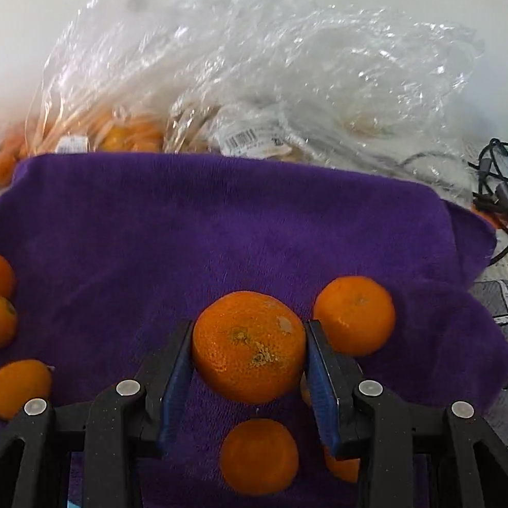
**Question:** In this wrist-camera image, is the purple towel at (118, 246) farther from the camera than the large orange at (247, 339) or closer to it?
**Answer:** farther

**Question:** To bring the purple towel at (118, 246) to the large orange at (247, 339), should the robot move it toward the left or the right side of the image?
**Answer:** right

**Question:** Relative to the photo, should the purple towel at (118, 246) be pushed down or up so it arrives at the large orange at (247, 339)?
**Answer:** down

**Question:** Is the large orange at (247, 339) too wide to fit between gripper fingers opened all the way to 1.9 centimetres?
**Answer:** Yes.

